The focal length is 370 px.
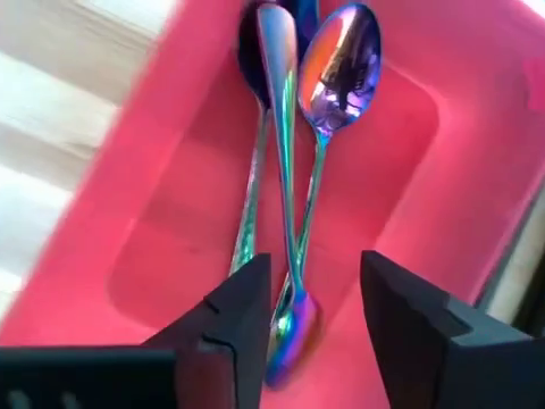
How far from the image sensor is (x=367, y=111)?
17.8 centimetres

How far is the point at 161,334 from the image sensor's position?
0.062m

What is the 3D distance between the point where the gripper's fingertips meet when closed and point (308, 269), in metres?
0.075

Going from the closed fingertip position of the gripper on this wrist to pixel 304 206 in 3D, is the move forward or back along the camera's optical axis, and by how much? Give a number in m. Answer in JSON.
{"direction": "forward", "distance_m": 0.068}

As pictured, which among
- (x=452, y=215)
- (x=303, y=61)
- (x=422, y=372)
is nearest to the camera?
(x=422, y=372)

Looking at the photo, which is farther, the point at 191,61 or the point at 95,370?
the point at 191,61

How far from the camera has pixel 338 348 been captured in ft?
0.618

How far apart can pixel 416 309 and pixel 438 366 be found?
0.035 feet

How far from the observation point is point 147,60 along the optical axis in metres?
0.166

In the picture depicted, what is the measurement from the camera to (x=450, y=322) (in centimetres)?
6.4

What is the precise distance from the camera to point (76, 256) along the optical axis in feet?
0.554

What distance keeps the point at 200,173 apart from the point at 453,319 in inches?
5.14

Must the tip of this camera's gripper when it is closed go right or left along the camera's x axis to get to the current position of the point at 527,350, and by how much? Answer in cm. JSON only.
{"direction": "right", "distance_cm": 1.7}

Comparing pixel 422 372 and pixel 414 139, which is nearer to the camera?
pixel 422 372

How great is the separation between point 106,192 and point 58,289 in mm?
49

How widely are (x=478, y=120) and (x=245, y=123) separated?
0.110m

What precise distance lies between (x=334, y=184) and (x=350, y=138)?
2.4cm

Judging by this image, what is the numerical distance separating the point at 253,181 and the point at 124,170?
0.192 feet

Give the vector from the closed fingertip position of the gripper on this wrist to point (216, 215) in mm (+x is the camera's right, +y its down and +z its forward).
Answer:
(-40, -14, 66)

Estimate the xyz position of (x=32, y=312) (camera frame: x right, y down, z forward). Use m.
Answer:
(-0.109, 0.049, 0.169)

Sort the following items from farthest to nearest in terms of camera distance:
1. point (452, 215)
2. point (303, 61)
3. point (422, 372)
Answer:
point (452, 215), point (303, 61), point (422, 372)

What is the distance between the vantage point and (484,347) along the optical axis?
0.053 meters

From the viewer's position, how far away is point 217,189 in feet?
0.569

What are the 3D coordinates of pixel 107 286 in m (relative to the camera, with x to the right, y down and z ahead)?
(-0.076, 0.038, 0.172)

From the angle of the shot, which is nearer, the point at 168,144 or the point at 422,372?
the point at 422,372

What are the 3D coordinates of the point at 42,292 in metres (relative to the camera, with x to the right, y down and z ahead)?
(-0.104, 0.040, 0.169)

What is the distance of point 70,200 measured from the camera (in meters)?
0.167
